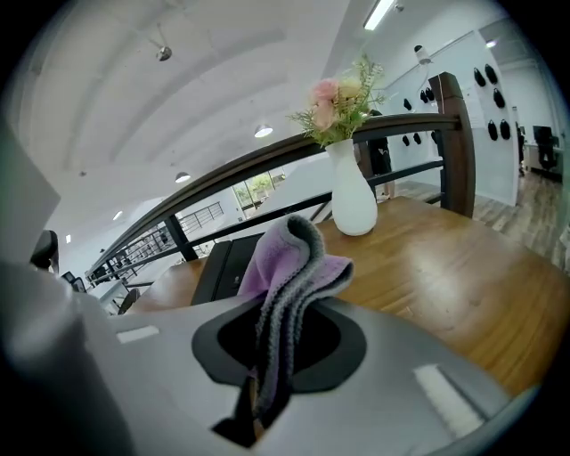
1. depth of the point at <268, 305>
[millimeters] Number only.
75
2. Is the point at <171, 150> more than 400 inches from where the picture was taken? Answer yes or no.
no
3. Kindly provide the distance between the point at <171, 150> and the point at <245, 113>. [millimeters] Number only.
3035
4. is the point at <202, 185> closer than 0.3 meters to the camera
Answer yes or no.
no
